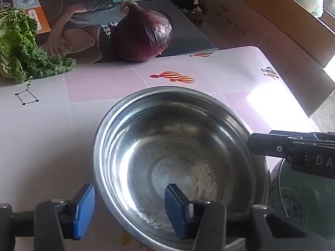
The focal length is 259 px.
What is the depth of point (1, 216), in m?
0.083
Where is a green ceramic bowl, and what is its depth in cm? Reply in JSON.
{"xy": [311, 205], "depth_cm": 24.1}
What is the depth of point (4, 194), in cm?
21.5
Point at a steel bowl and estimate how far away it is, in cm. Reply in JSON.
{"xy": [179, 156], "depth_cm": 26.5}
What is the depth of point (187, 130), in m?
0.270
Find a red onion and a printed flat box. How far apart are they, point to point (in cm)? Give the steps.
Red onion: pixel (144, 35), depth ≈ 37.1 cm
Printed flat box: pixel (75, 7), depth ≈ 50.0 cm
Offset across the image ≈ 18.1 cm
Depth offset = 50.0 − 37.1 = 12.9 cm
Total distance = √(offset across the image² + depth offset²) = √(18.1² + 12.9²) = 22.2 cm
